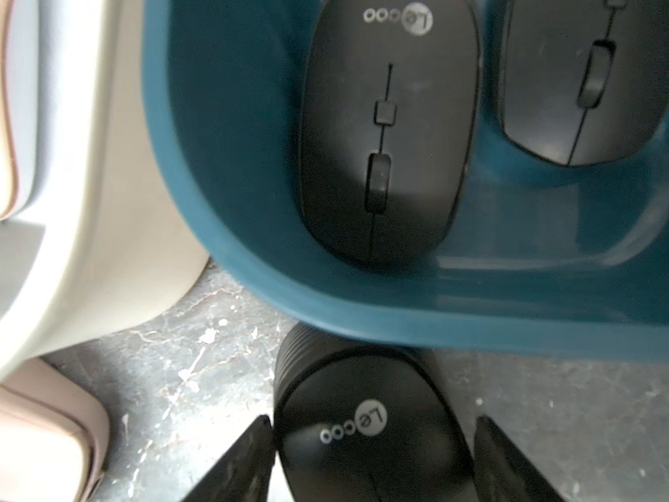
Tell me the horizontal and vertical moves to align the end effector with the black mouse at (394, 59).

0.4 centimeters right; 9.9 centimeters up

would 8 centimeters of forward travel leave the gripper short of the black mouse at (394, 59)
(Y/N)

N

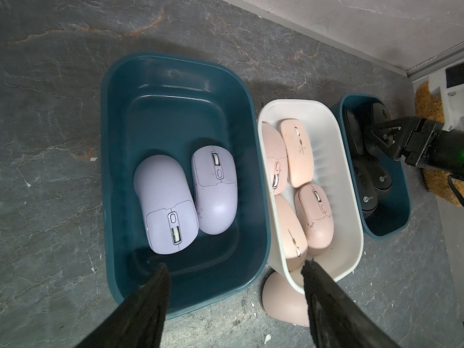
would 30 centimeters of forward travel leave the gripper short of the black mouse at (366, 190)
(Y/N)

N

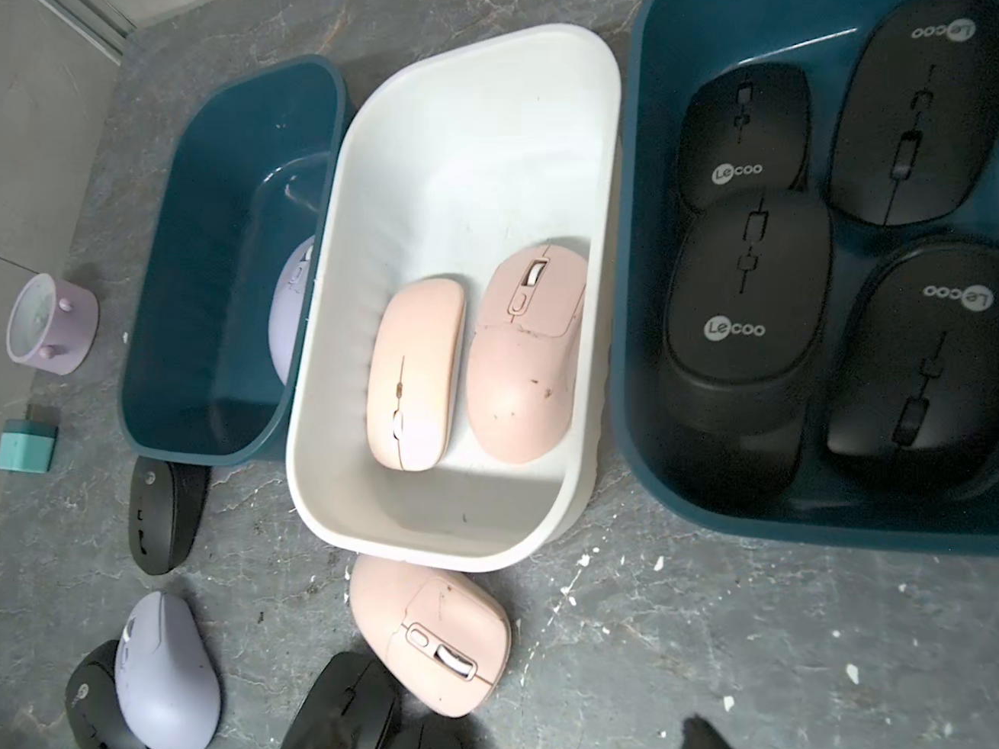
would 40 centimeters of forward travel leave the gripper short of the black mouse at (939, 67)
(Y/N)

N

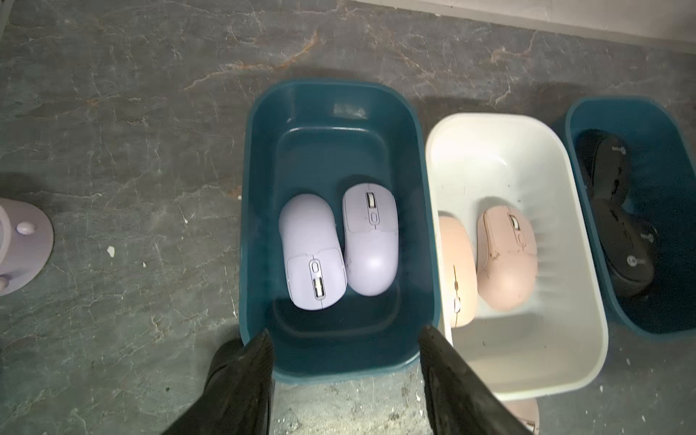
would 10 centimeters of forward travel leave the gripper short of the white bin at (496, 159)
(Y/N)

Y

